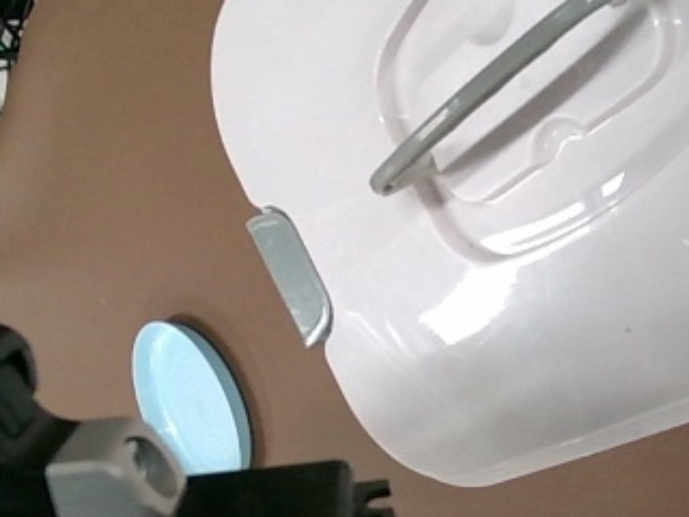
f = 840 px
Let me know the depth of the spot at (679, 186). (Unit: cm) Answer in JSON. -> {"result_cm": 23.6}
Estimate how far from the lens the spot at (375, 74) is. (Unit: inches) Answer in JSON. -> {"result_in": 12.6}
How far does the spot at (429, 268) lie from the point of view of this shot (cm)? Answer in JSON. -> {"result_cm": 32.0}
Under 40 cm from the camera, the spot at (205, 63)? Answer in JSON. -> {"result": false}
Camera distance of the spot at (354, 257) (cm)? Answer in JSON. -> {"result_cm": 34.9}
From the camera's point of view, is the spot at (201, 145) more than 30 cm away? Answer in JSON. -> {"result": true}
